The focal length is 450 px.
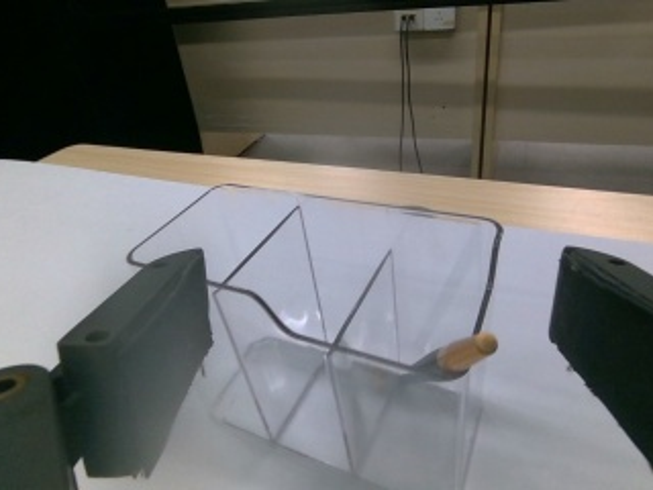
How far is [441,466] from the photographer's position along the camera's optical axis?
149mm

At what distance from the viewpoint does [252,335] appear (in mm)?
154

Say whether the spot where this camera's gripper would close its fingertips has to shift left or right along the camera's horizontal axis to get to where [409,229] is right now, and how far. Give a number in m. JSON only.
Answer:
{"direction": "right", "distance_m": 0.019}

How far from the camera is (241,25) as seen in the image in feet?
4.982

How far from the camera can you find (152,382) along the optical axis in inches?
2.94

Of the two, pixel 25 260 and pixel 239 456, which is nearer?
pixel 239 456

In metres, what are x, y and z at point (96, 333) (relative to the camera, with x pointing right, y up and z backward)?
(-0.034, -0.013, -0.068)

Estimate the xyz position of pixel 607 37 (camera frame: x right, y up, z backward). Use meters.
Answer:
(0.738, 0.544, -1.127)

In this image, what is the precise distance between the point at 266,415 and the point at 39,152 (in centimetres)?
182.7

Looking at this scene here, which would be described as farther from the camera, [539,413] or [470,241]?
[539,413]

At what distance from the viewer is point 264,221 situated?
0.204m

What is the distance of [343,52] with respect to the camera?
142.2 cm

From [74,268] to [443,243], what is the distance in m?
0.304

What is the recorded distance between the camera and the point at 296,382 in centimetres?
15.9

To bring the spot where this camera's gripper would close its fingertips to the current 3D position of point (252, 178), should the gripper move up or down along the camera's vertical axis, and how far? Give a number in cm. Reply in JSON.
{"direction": "up", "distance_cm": 7.8}

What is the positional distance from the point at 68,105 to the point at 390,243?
170.6 cm

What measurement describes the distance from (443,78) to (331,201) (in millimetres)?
1320

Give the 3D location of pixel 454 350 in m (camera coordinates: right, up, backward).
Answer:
(0.032, -0.026, -0.109)

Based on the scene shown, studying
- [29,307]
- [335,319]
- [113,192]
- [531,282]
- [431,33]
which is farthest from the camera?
[431,33]

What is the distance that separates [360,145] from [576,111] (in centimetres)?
88.2

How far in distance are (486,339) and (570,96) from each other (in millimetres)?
1401

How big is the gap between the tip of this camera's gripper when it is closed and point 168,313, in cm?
5.2

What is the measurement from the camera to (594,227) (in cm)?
33.1

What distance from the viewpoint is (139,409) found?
7.0 cm

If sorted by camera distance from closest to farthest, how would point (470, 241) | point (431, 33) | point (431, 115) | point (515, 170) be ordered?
point (470, 241)
point (431, 33)
point (431, 115)
point (515, 170)

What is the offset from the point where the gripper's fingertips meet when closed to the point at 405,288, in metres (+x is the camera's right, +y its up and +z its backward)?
(0.020, -0.012, -0.072)

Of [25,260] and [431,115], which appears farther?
[431,115]
